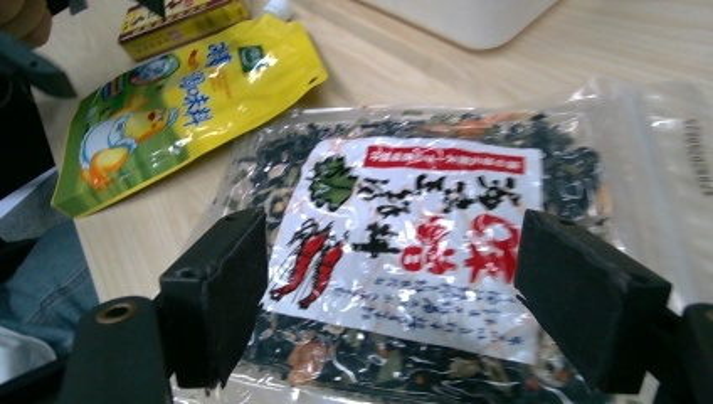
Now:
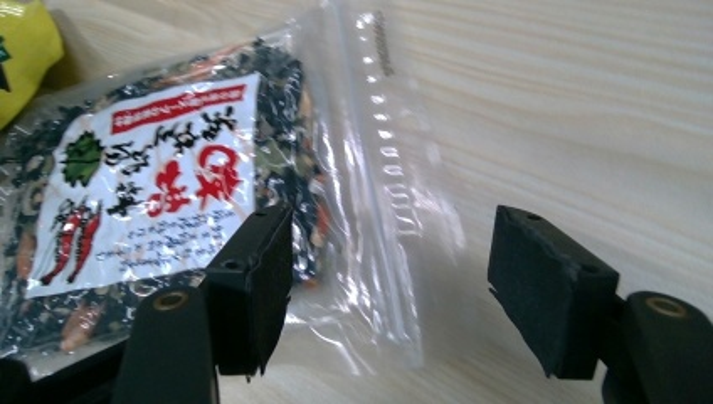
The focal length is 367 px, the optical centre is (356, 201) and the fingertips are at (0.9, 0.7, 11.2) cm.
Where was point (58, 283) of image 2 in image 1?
[287, 303]
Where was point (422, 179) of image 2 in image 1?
out of view
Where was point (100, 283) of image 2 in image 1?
[335, 321]
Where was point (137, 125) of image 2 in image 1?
[394, 165]
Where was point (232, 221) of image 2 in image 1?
[513, 309]
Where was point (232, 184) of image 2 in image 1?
[513, 266]
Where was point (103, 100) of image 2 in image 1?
[357, 129]
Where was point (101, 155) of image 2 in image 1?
[354, 185]
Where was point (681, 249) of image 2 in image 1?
out of view
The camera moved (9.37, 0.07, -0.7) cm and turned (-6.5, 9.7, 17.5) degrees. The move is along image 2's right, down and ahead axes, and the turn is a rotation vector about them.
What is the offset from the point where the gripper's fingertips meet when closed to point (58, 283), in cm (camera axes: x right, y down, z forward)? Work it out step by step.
Same point in image 1: (287, 303)
Lens distortion: small
Corrected for the turn = (287, 303) rotated by (6.5, -9.7, -17.5) degrees = (253, 289)
Shift in x = 253 - 58 = 195 px
Pixels from centre = 253 - 356 = -103 px
Depth = (focal length · move right - pixels from centre · move ahead) / shift = (367 · 9.37 - (-103) · (-0.7)) / 195 = (3438.79 - 72.1) / 195 = 3366.69 / 195 = 17.3 cm
Right of the camera ≈ -14.2 cm
Down from the camera ≈ 3.9 cm
From the fingertips = (right, down, depth) - fingertips = (-14.2, 3.9, 17.3) - (0.9, 0.7, 11.2) = (-15.1, 3.2, 6.1) cm
Between the fingers? no
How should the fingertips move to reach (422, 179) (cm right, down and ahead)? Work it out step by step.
Same point in image 1: out of view, so can't triangulate
Depth by eye ≈ 15.7 cm
Right of the camera = (x - centre x) · depth / focal length = (422 - 356) · 15.7 / 367 = 2.8 cm
Down from the camera = (y - centre y) · depth / focal length = (179 - 201) · 15.7 / 367 = -0.9 cm
From the fingertips = (right, down, depth) - fingertips = (2.8, -0.9, 15.7) - (0.9, 0.7, 11.2) = (1.9, -1.6, 4.5) cm
Between the fingers? no
